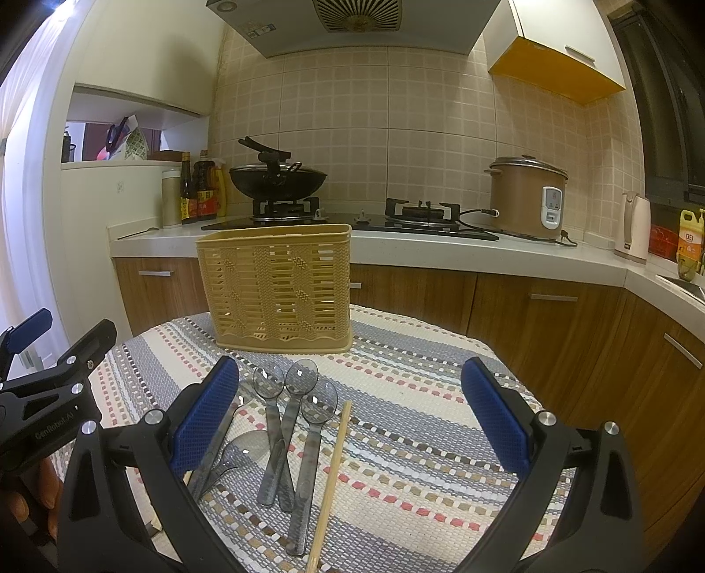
Identify the one closer to the camera: the point at x=346, y=128 or the point at x=183, y=346. the point at x=183, y=346
Tell me the distance between the camera and the point at x=336, y=113. about 36.4 in
the point at x=135, y=369 further than 6 in from cam
True or false? true
Could you estimate how far the point at x=206, y=337 is from the camera? about 13.8 in
what is distance between the point at x=222, y=489 and the point at x=369, y=504 about 4.2 in
Measure how far the point at x=206, y=337 and the point at x=346, y=128 are from each other. about 36.8 in
what is distance of the point at x=222, y=489 to the camera about 5.6 in
So how far away from us is the point at x=369, y=504 in this picture? about 5.5 in
